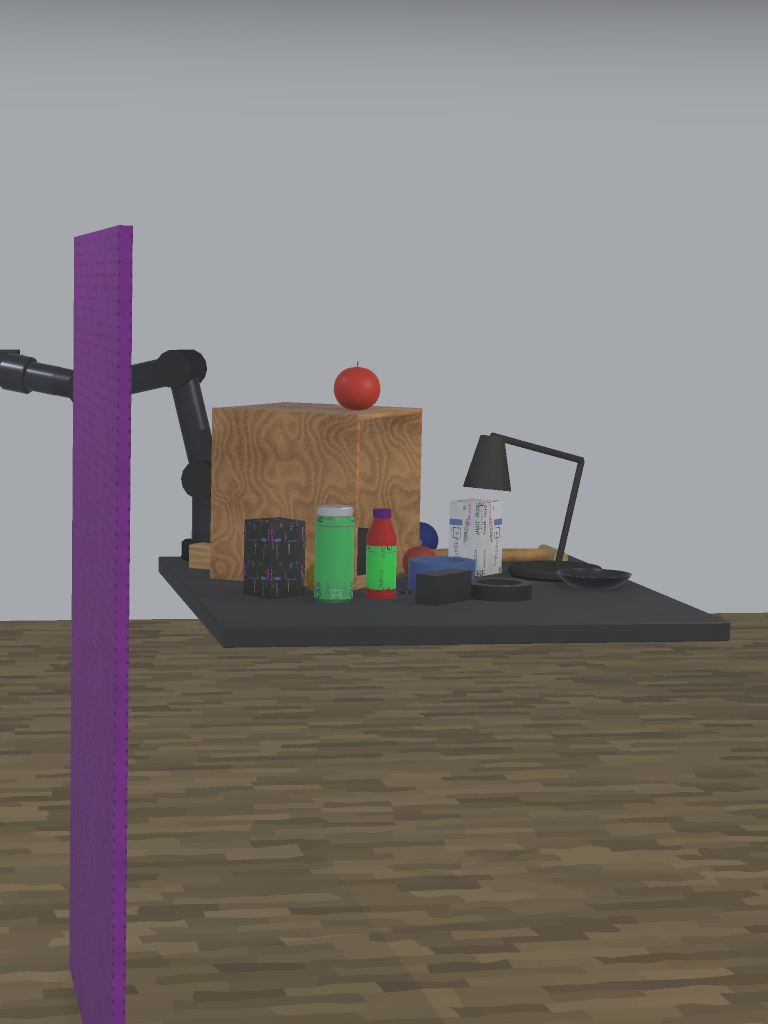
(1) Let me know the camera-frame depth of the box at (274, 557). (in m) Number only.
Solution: 3.52
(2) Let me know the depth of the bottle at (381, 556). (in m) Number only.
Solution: 3.54
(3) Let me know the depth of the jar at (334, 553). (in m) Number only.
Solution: 3.47
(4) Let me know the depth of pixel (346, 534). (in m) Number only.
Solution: 3.48
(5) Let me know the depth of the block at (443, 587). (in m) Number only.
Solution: 3.49
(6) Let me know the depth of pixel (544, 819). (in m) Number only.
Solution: 5.31
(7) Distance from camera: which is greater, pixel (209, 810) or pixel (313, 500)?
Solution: pixel (209, 810)
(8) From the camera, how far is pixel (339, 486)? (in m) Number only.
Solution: 3.64
